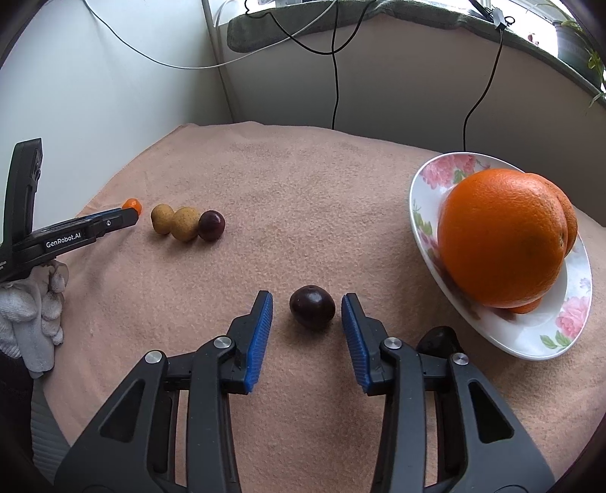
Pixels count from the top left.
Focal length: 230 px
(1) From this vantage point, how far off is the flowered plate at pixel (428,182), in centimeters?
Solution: 15.0 cm
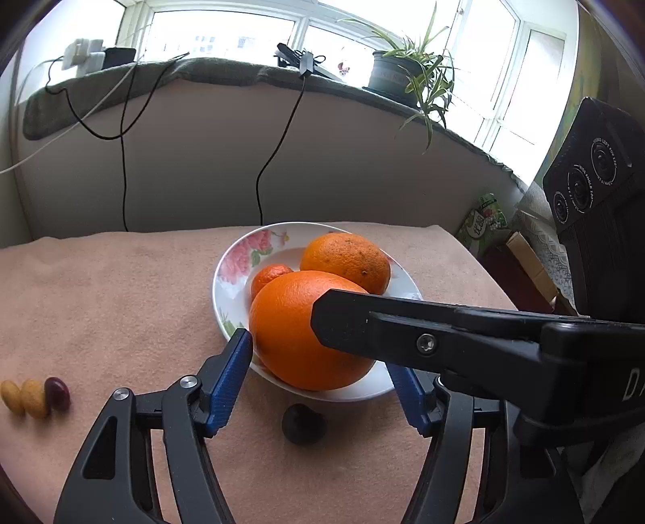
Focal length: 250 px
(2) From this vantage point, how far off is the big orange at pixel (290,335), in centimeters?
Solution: 10.3 cm
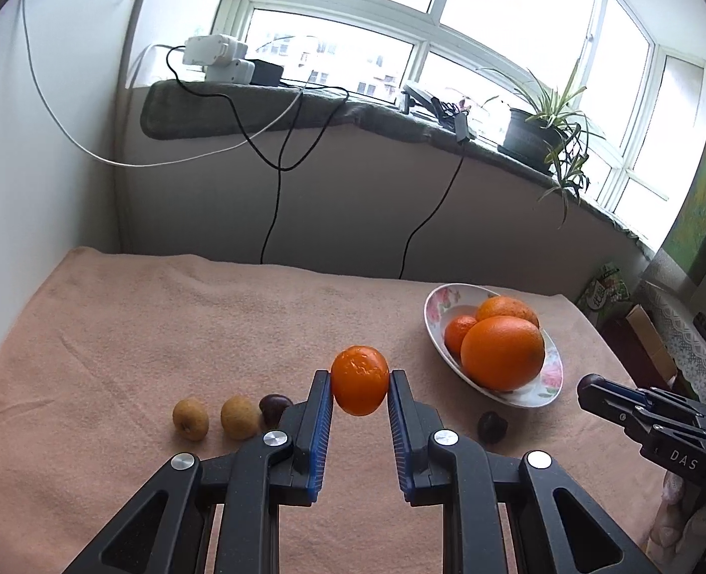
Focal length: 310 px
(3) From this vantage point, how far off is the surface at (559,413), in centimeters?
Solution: 26.3 cm
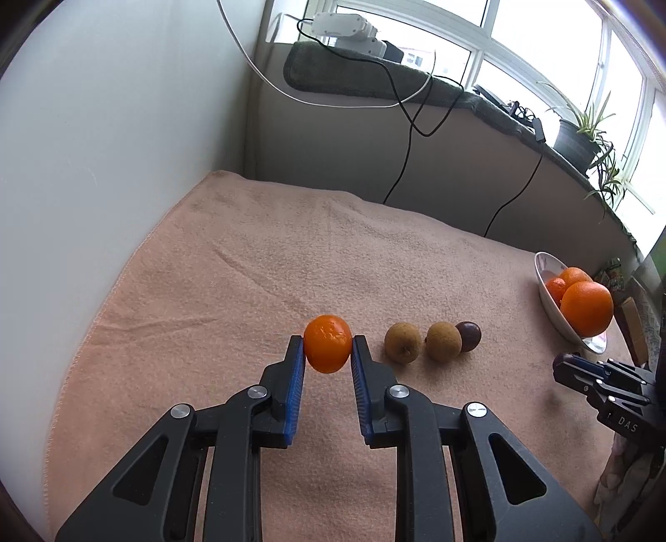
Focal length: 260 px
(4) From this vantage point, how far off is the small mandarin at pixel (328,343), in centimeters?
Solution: 10.9 cm
